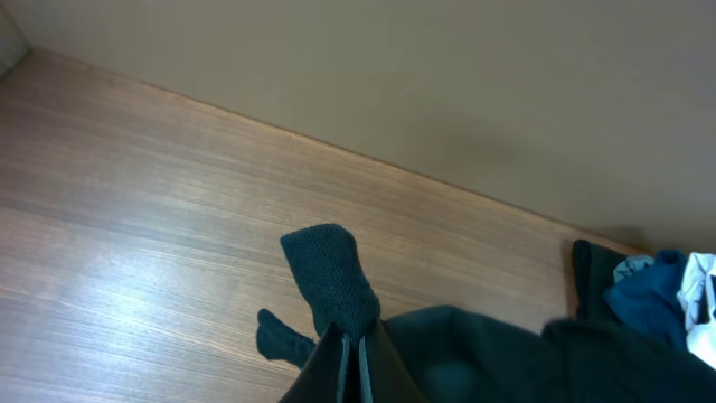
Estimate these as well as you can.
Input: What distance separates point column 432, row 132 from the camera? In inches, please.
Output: It's roughly 22.5 inches from the lens.
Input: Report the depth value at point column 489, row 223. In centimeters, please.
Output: I'd estimate 67.6 centimeters.
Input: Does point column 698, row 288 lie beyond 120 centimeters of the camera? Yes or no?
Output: no
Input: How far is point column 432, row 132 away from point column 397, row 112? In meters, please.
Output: 0.066 meters
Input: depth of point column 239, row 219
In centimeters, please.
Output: Maybe 56.5 centimeters.
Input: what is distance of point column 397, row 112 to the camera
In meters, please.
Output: Roughly 0.552 meters from the viewpoint.
